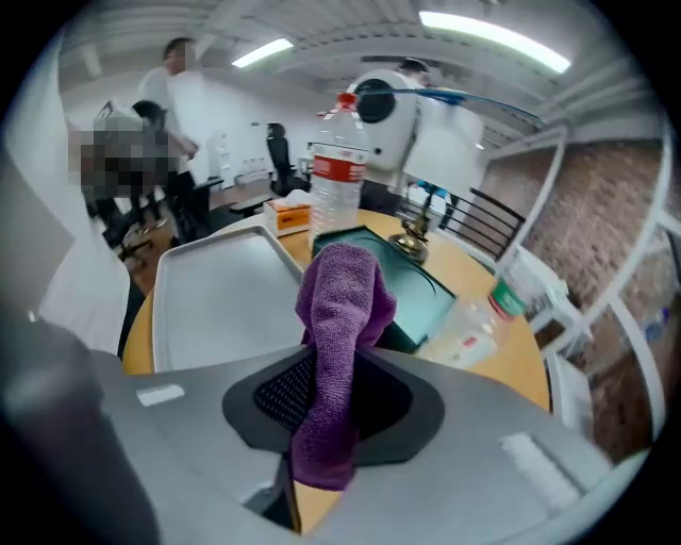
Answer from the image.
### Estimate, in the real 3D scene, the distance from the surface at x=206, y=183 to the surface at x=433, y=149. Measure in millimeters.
1238 mm

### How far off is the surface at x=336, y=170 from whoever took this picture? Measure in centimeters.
24.7 cm

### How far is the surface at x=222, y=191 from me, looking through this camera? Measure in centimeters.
260.8 cm

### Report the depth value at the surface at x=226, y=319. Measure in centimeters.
20.7 cm

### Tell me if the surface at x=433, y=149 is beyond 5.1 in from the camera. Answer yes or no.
Yes

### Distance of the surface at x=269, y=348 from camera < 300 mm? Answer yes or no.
Yes

